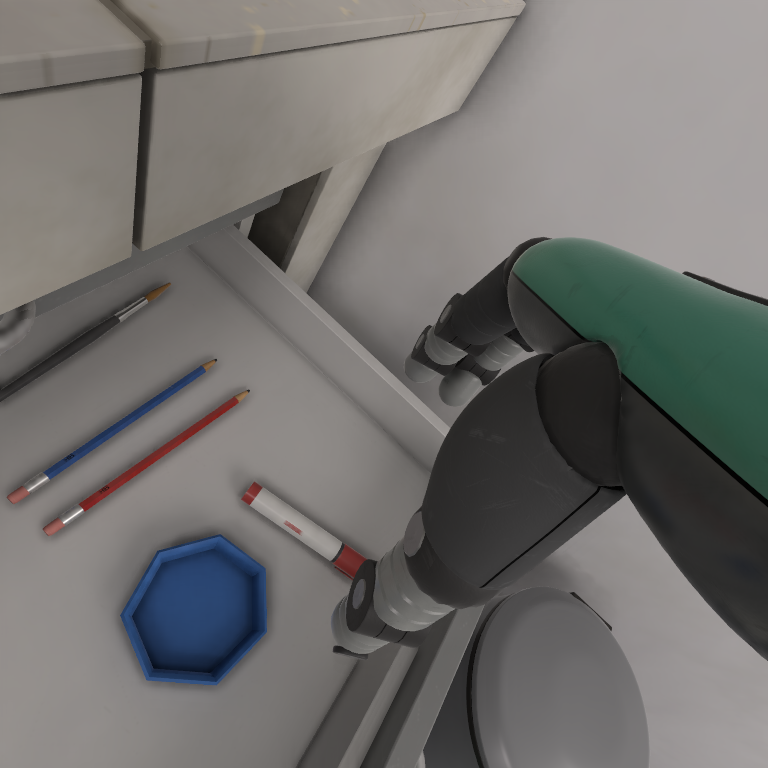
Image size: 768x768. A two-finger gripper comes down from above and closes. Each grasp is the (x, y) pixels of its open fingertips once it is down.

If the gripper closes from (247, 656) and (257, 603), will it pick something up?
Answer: No

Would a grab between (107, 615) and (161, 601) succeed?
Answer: Yes

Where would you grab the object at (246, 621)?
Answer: [[188, 698], [265, 565]]

